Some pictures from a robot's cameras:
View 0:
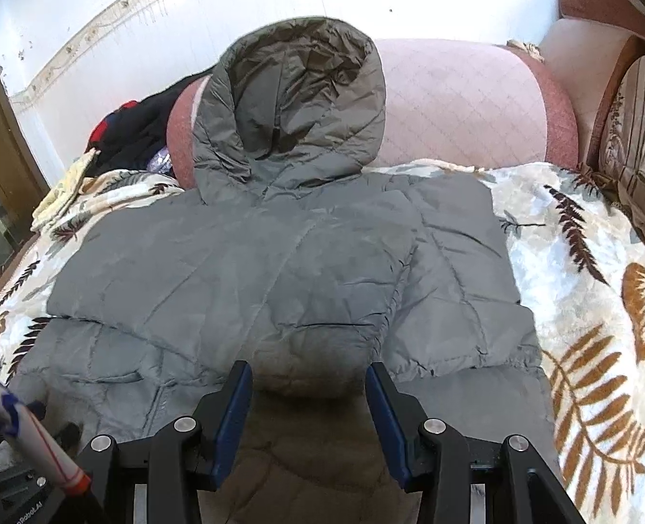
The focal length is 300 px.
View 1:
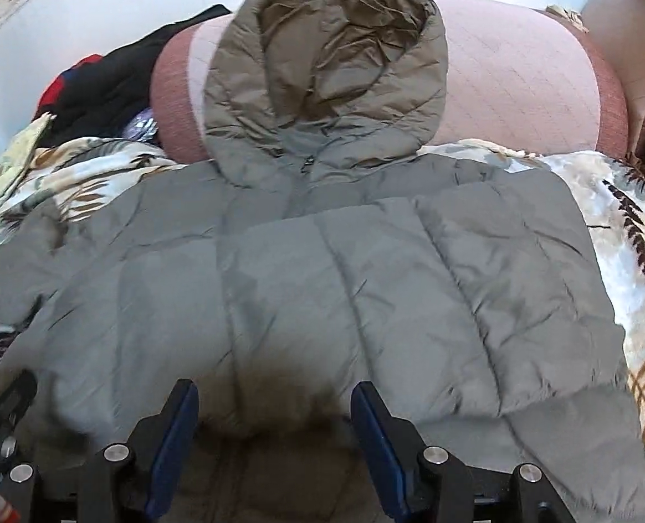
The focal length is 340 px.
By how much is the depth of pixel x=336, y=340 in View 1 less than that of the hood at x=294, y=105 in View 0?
20 cm
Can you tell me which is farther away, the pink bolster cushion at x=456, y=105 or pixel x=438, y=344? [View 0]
the pink bolster cushion at x=456, y=105
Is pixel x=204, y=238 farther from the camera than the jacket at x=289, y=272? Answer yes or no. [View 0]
yes
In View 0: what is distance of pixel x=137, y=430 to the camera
14 cm
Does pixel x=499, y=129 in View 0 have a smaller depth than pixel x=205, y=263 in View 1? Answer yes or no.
no
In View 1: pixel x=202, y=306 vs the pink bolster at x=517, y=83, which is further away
the pink bolster at x=517, y=83
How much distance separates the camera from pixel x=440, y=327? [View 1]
17 cm
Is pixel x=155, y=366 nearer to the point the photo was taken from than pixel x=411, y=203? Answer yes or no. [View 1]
yes
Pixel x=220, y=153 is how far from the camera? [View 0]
35 cm
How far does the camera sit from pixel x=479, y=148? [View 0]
38 cm
